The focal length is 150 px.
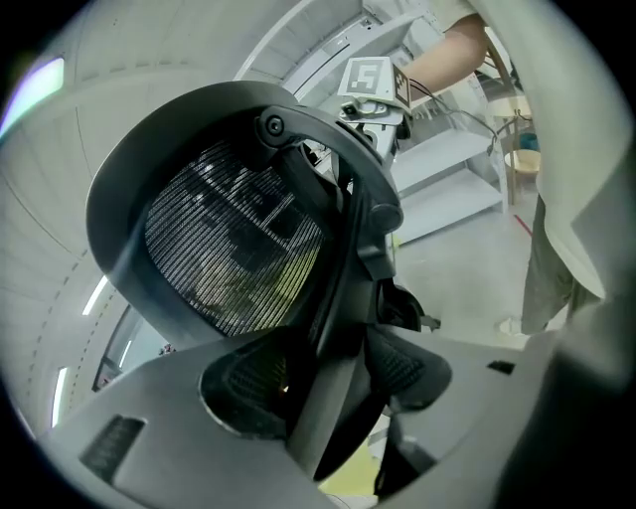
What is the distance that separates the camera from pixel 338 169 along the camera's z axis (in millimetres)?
222

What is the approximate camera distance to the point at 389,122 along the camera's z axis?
0.160 meters

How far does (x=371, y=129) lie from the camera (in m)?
0.173
